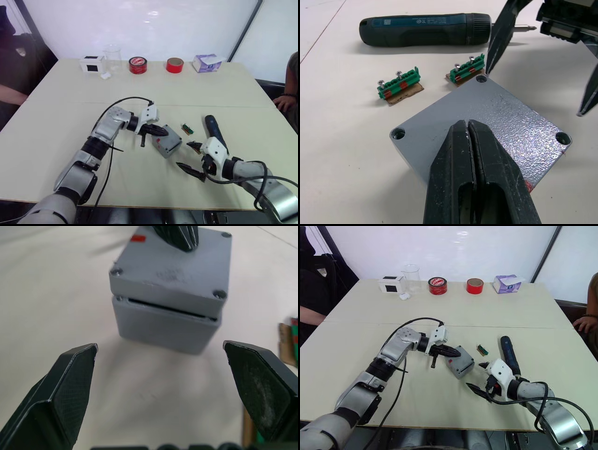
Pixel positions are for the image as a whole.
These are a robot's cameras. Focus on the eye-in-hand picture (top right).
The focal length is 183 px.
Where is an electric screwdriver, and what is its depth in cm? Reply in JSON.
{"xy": [426, 29], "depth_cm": 23.1}
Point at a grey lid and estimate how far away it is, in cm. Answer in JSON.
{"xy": [500, 116], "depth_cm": 11.0}
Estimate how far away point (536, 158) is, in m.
0.094
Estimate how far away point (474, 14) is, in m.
0.229
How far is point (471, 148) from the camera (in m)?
0.074
